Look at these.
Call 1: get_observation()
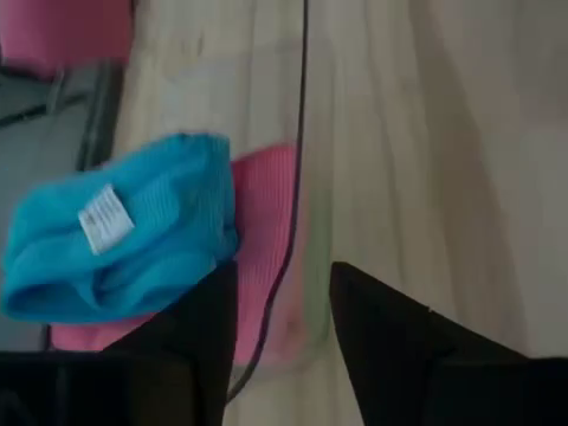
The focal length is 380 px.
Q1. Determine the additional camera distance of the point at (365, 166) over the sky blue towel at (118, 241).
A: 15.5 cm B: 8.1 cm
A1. B

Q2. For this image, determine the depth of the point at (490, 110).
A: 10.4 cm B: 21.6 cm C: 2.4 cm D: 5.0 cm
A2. B

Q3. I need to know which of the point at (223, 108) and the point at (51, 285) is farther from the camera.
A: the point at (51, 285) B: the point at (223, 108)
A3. B

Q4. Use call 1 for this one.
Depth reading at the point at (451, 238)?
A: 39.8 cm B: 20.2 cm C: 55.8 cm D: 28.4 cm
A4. B

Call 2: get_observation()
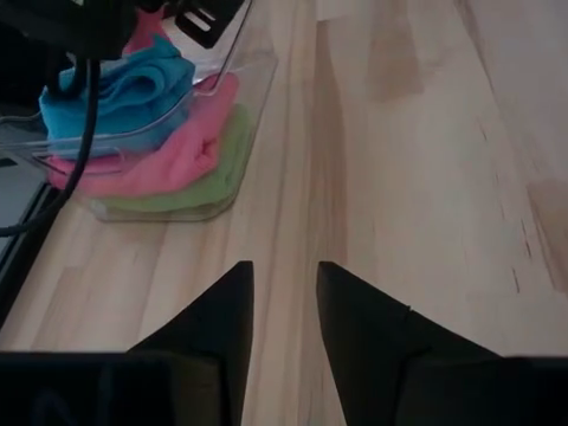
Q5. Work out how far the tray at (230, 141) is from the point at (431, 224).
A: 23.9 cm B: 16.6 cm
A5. B

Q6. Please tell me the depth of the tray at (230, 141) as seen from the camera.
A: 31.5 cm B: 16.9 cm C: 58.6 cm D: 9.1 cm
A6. A

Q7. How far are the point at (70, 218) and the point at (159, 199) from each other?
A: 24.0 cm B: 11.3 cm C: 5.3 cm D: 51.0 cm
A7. B

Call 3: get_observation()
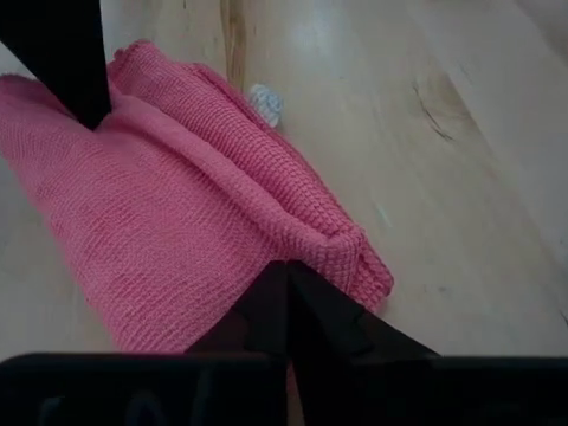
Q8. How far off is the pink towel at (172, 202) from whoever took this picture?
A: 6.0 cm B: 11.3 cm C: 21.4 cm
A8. B

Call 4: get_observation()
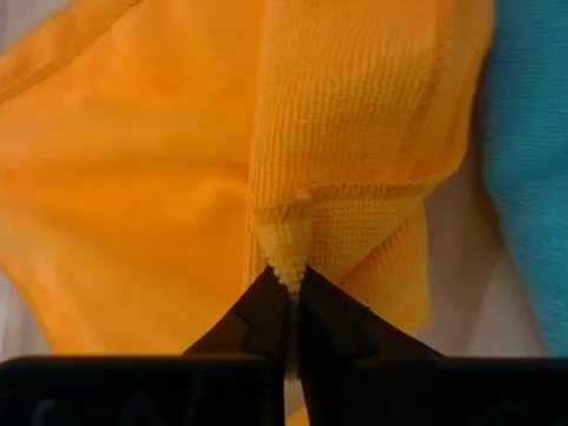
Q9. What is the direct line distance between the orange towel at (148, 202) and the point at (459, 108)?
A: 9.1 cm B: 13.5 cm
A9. B

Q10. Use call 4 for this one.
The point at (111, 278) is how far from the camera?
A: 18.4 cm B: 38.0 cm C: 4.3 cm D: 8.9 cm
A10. A

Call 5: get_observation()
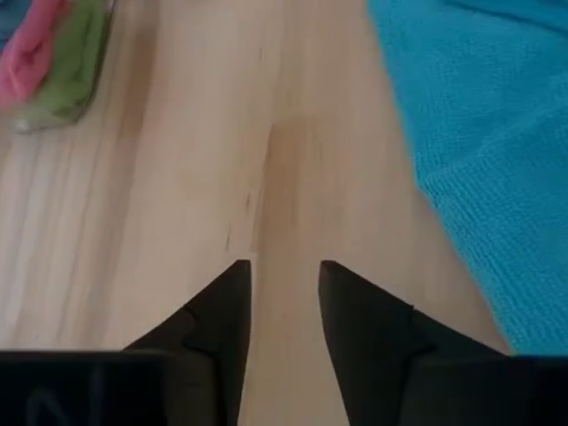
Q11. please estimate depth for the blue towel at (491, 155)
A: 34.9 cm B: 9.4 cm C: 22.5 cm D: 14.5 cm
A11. D

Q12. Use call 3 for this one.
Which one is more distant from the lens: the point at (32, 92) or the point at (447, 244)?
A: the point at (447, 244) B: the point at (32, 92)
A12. B

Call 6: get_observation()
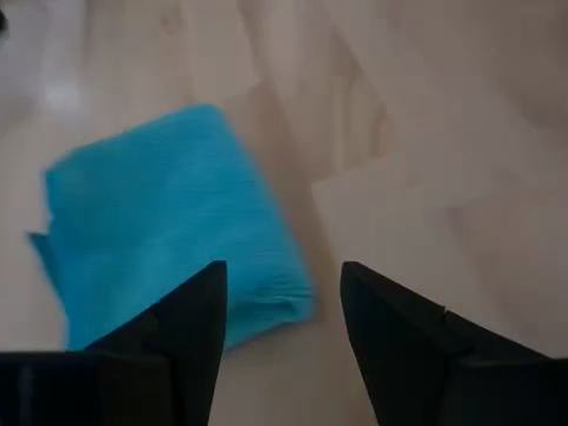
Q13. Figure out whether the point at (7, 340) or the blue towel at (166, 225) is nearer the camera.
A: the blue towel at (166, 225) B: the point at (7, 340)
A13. A

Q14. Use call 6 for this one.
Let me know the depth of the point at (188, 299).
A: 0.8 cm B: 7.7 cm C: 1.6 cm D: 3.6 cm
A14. B

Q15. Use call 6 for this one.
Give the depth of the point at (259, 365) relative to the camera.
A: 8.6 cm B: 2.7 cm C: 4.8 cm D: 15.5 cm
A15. D

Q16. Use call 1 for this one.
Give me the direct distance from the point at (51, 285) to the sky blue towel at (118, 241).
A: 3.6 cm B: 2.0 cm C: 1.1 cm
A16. A

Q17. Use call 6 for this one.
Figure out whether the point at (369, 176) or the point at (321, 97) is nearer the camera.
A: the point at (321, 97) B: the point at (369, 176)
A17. B

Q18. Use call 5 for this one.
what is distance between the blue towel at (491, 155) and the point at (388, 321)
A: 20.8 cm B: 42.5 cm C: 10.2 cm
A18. C

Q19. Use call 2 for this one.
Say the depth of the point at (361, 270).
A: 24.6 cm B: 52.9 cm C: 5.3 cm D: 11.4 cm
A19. A

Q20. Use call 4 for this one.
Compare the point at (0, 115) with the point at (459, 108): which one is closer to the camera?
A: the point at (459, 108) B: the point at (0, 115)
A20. A

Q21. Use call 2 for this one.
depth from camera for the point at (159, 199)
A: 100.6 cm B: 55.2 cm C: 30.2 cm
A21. C

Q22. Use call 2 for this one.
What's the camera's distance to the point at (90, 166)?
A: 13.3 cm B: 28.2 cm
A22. B

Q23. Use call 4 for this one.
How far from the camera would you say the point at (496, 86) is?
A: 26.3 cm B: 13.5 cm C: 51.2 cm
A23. B

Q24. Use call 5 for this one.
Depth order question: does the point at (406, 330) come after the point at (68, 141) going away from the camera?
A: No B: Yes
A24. A

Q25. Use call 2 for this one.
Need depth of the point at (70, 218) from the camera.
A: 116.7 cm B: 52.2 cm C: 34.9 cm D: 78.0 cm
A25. C

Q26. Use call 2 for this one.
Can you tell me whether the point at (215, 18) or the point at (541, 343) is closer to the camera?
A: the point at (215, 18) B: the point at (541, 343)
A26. B

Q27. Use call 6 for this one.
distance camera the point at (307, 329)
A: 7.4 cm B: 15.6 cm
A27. B

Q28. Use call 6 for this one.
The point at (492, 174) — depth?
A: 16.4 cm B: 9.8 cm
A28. A

